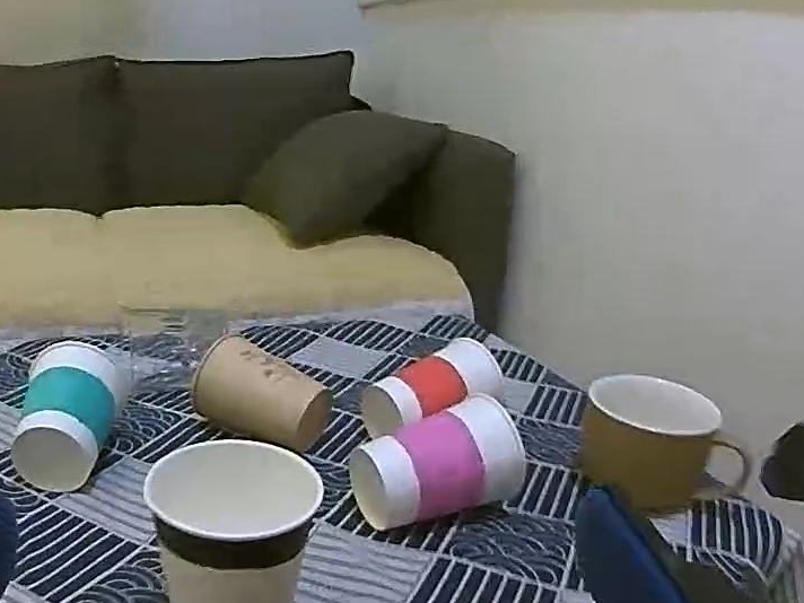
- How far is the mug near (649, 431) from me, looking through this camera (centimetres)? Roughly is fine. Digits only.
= 40
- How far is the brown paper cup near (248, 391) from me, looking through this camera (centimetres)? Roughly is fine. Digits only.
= 49
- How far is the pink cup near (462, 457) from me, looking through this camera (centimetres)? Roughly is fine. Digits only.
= 40
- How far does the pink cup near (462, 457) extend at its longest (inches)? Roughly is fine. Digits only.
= 4
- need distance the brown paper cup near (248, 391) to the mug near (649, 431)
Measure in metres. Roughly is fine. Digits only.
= 0.27
